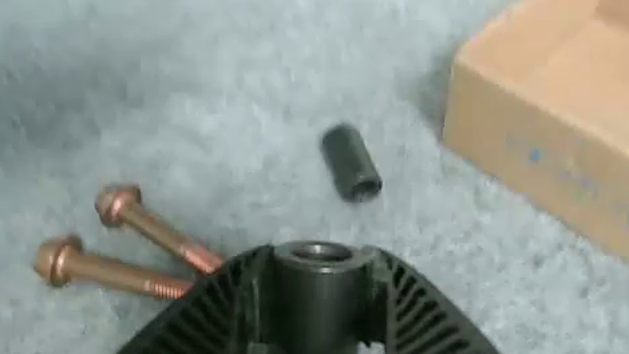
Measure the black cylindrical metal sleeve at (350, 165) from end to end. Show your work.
Real span ≈ 3.6 cm
Opposite edges: (332, 127), (366, 199)
Span in the image = √((366 - 332)² + (199 - 127)²) = 80 px
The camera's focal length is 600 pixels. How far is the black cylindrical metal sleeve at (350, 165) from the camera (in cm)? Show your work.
Depth = focal length · real span / span in the image = 600 · 3.6 / 80 = 27.0 cm
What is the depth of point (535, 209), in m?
0.256
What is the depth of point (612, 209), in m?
0.230
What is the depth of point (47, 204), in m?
0.262
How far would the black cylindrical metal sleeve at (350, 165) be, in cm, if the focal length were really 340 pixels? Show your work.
Depth = focal length · real span / span in the image = 340 · 3.6 / 80 = 15.3 cm
